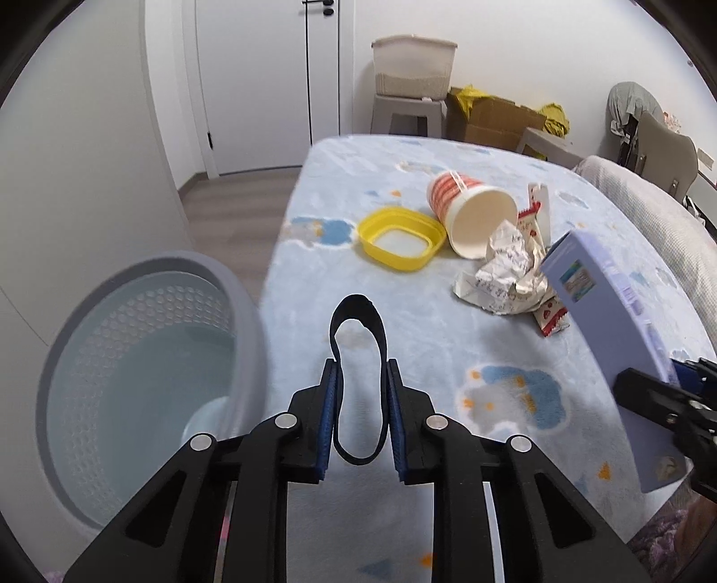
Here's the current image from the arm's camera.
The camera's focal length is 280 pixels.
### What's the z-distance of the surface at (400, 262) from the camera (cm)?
21.8 cm.

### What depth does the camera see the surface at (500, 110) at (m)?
0.834 m.

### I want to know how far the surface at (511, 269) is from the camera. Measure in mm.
181 mm.

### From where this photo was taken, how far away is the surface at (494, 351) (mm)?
175 mm.

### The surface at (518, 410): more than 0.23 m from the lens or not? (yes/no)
No.

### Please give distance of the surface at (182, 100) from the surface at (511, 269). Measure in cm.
178.3 cm.

